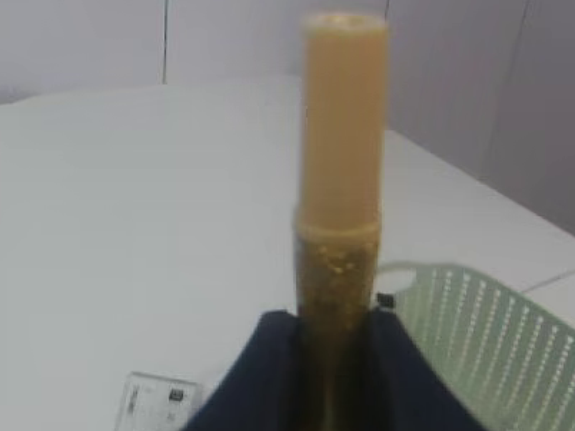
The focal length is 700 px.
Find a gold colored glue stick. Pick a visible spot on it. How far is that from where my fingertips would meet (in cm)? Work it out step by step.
Where the fingertips would meet: at (330, 360), depth ≈ 12.0 cm
Gold colored glue stick: at (336, 224), depth ≈ 10.8 cm
Forward = object depth - fingertip depth = 10.8 - 12.0 = -1.2 cm
Right of the fingertips ≈ 0.1 cm
Down from the fingertips ≈ -2.4 cm
Total distance = sqrt(forward^2 + right^2 + down^2) = sqrt((-1.2)^2 + 0.1^2 + (-2.4)^2) = 2.7 cm
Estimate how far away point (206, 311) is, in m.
0.57
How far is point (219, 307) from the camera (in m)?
0.58
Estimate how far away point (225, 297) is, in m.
0.59
